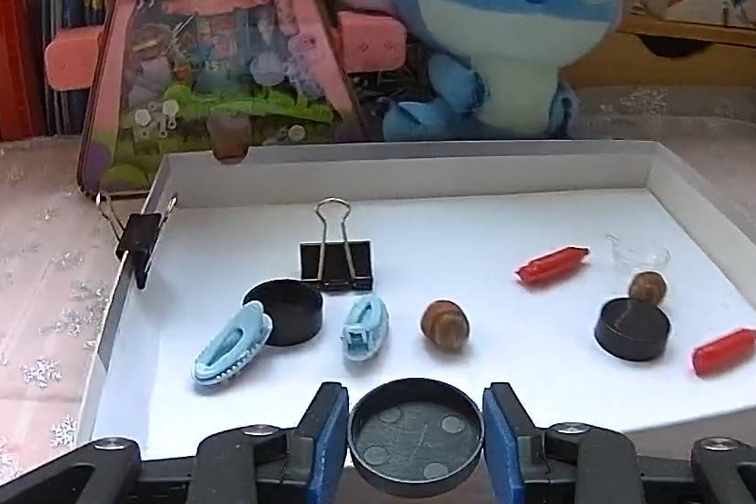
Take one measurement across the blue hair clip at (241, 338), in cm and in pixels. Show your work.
Actual size ≈ 3.7 cm
Edge pixels: (199, 384), (266, 313)
Size in pixels = √((266 - 199)² + (384 - 313)²) = 98 px
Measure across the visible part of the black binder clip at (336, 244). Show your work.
Actual size ≈ 3.2 cm
Edge pixels: (300, 247), (370, 243)
Size in pixels = √((370 - 300)² + (247 - 243)²) = 70 px
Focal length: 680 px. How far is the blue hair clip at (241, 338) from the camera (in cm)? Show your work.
Distance from the camera = focal length × actual size / size in pixels = 680 × 3.7 / 98 = 25.7 cm
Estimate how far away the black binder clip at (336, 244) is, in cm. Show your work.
Distance from the camera = focal length × actual size / size in pixels = 680 × 3.2 / 70 = 31.1 cm
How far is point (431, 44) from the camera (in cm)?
41.0
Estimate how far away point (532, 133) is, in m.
0.412
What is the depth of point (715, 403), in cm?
25.4
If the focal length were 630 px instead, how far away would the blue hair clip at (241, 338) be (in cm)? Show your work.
Distance from the camera = focal length × actual size / size in pixels = 630 × 3.7 / 98 = 23.8 cm
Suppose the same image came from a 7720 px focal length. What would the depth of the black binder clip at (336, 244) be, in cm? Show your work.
Distance from the camera = focal length × actual size / size in pixels = 7720 × 3.2 / 70 = 352.9 cm
